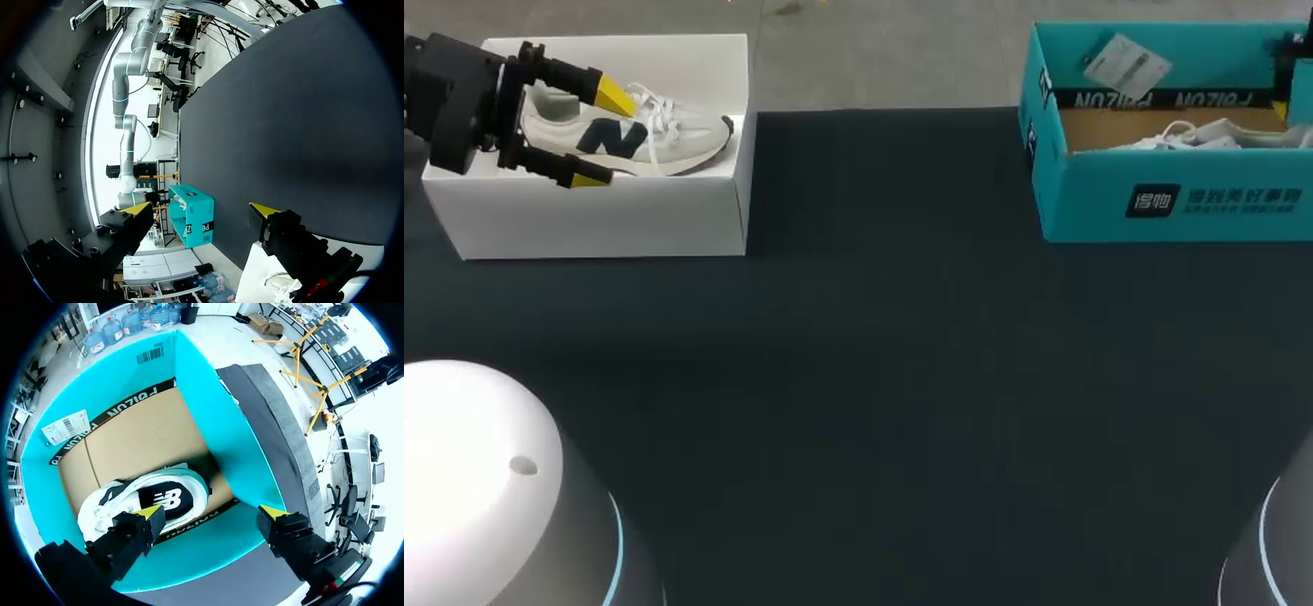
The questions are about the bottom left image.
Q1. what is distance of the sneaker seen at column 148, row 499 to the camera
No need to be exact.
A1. 19 centimetres.

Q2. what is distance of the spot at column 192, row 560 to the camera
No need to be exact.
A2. 12 centimetres.

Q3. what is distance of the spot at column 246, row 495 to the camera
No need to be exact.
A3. 20 centimetres.

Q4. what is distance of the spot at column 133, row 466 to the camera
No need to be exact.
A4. 23 centimetres.

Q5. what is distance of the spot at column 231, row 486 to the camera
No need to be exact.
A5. 24 centimetres.

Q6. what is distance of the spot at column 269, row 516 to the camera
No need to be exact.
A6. 8 centimetres.

